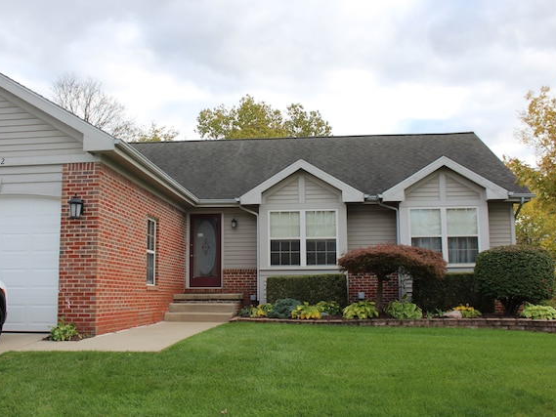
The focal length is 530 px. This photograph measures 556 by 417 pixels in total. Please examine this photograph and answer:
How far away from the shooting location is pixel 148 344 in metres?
7.80

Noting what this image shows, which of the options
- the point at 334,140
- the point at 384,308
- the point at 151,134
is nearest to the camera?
the point at 384,308

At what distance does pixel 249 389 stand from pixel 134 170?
5853 mm

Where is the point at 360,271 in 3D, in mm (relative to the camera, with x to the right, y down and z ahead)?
(1776, 1374, 11572)

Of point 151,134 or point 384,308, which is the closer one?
point 384,308

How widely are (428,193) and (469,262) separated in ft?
6.40

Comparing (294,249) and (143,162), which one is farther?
(294,249)

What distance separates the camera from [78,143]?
8923 mm

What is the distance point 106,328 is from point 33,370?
2.83 metres

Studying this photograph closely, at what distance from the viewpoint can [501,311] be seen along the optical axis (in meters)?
12.7

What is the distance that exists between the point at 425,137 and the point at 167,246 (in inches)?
385

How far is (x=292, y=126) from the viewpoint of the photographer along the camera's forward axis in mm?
38143

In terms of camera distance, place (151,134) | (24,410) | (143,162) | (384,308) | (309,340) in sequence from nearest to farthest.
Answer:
(24,410) < (309,340) < (143,162) < (384,308) < (151,134)

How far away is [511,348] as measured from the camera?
7.81m

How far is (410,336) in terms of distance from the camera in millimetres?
8938

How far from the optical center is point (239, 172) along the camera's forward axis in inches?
625

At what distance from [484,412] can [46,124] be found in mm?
7927

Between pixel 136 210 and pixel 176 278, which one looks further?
pixel 176 278

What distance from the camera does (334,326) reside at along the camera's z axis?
10446 millimetres

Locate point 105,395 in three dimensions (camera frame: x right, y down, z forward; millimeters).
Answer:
(-1670, 1802, 5130)

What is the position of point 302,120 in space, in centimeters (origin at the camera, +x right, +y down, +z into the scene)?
(175, -631, 3828)

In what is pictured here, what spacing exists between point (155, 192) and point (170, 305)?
8.84 feet

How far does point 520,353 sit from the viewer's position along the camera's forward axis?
7359 mm
